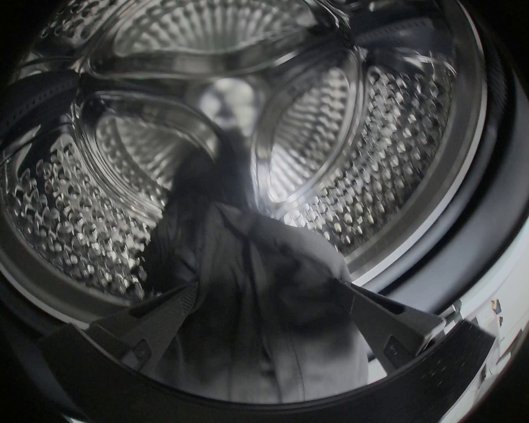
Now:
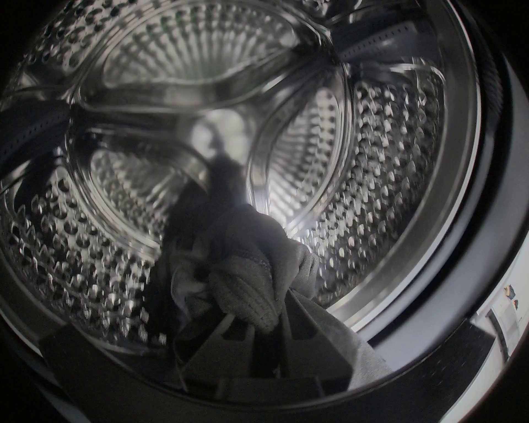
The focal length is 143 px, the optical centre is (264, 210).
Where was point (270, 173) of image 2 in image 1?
[275, 147]
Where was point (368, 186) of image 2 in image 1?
[371, 168]
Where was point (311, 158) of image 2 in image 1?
[318, 136]
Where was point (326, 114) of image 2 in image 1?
[337, 94]
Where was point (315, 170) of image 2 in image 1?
[320, 148]
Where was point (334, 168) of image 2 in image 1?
[340, 147]
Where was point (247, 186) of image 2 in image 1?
[251, 157]
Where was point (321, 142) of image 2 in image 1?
[329, 121]
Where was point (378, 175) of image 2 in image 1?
[382, 158]
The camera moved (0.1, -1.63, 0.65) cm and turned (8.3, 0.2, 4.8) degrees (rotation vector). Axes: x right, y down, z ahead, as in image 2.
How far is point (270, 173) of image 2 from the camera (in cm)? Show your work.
Match in image 1: (275, 147)
Lens distortion: small
With the camera's turn undone = (275, 147) rotated by (-8.3, -0.2, -4.8) degrees = (270, 170)
Shift in y = 170 - 173 = -3 px, too small to triangulate
Estimated depth ≈ 24.1 cm
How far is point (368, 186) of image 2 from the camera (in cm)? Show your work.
Match in image 1: (371, 168)
Lens distortion: too large to triangulate
Estimated depth ≈ 21.4 cm
